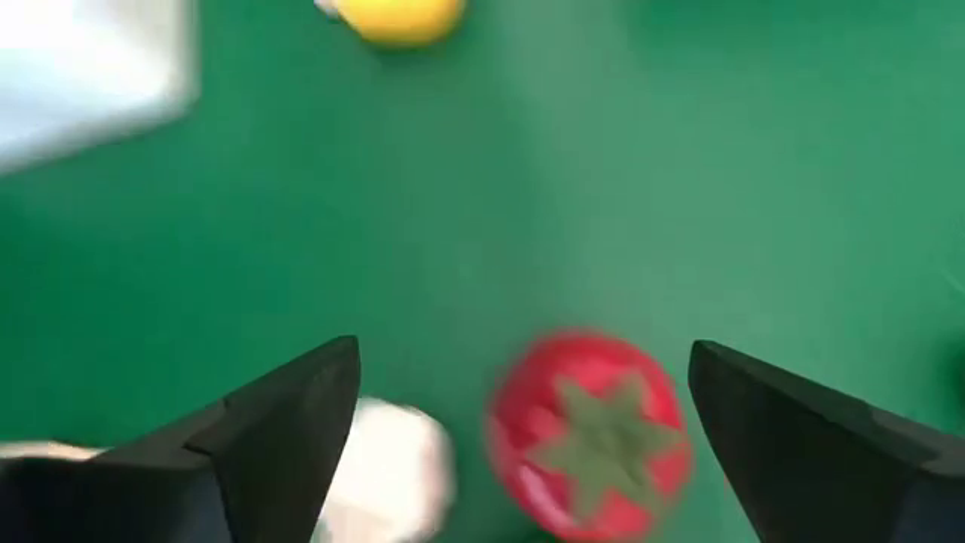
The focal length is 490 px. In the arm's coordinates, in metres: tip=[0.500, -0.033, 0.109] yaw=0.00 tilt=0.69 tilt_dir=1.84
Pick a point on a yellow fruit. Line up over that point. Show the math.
Yellow fruit: at (400, 23)
Going straight down, the gripper lands at: (548, 377)
Offset right in the picture ≈ -0.074 m
Offset up in the picture ≈ 0.186 m
Picture right, in the arm's axes = (cos(yaw), sin(yaw)) = (cos(0.00), sin(0.00)) = (1.000, 0.000)
Picture up, in the arm's axes = (-sin(yaw), cos(yaw)) = (0.000, 1.000)
Move = offset right × picture right + offset up × picture up = -0.074 × (1.000, 0.000) + 0.186 × (0.000, 1.000) = (-0.074, 0.186) m
Goal = tip + move = (0.500, -0.033) + (-0.074, 0.186) = (0.426, 0.153) m
Length of the move = √((-0.074)² + 0.186²) = 0.200 m
Lined up to begin with (within 0.02 m)? 0.200 ≥ 0.02, so no
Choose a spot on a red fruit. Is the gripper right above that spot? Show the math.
Red fruit: at (588, 436)
Going straight down, the gripper lands at: (548, 377)
Offset right in the picture ≈ 0.011 m
Offset up in the picture ≈ -0.017 m
Picture right, in the arm's axes = (cos(yaw), sin(yaw)) = (cos(0.00), sin(0.00)) = (1.000, 0.000)
Picture up, in the arm's axes = (-sin(yaw), cos(yaw)) = (0.000, 1.000)
Move = offset right × picture right + offset up × picture up = 0.011 × (1.000, 0.000) + (-0.017) × (0.000, 1.000) = (0.011, -0.017) m
Goal = tip + move = (0.500, -0.033) + (0.011, -0.017) = (0.511, -0.050) m
Length of the move = √(0.011² + (-0.017)²) = 0.02025 m
Lined up (within 0.02 m)? 0.02025 ≥ 0.02, so no
